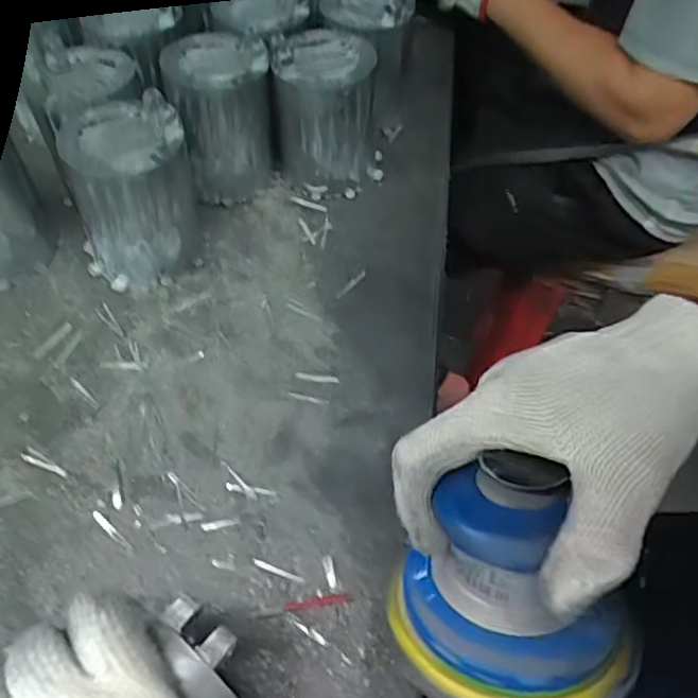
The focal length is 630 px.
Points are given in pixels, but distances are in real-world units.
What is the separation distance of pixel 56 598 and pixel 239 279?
0.886ft

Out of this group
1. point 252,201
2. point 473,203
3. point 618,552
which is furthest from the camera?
point 473,203

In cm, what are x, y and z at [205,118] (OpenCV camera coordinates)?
(-11.7, -18.7, 50.8)

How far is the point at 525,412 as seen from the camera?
26.8cm

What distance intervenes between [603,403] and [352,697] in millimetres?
212

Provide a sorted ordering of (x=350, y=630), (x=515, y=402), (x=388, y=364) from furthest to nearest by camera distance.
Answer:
(x=388, y=364) → (x=350, y=630) → (x=515, y=402)

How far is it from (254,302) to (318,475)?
16.2 cm

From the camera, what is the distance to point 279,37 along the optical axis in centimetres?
50.7

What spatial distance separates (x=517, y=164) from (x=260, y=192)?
0.369 m

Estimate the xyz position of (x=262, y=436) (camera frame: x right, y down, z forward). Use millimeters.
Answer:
(-60, 61, 434)

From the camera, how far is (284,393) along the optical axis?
1.498 feet

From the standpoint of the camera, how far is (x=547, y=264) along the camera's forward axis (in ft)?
2.912

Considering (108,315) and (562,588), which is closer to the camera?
(562,588)

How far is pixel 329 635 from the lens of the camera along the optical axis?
1.169 feet

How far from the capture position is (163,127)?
0.455m

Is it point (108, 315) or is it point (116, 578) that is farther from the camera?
point (108, 315)

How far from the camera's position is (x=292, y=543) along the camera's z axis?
1.277ft

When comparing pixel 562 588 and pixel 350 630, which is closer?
pixel 562 588

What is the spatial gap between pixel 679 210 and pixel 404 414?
20.16 inches

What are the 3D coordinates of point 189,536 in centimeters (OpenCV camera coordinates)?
(-10.0, 11.7, 39.2)

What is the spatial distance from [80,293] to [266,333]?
0.160m

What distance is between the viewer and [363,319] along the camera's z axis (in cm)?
49.9

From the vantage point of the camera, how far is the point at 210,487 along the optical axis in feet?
1.347
